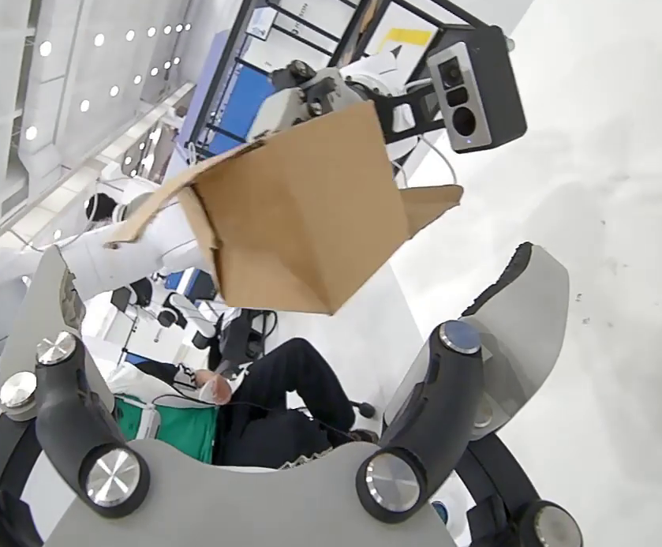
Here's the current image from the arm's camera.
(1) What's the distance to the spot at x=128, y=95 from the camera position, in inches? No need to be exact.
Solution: 206 in.
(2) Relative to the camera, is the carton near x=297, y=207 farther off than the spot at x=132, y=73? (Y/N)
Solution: N.
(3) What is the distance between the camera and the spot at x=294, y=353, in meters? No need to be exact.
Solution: 1.28 m.
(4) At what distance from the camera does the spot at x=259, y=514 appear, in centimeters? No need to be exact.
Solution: 6 cm.
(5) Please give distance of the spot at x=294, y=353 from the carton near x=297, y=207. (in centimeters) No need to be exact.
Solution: 118 cm.
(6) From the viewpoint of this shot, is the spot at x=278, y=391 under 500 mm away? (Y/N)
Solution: N.
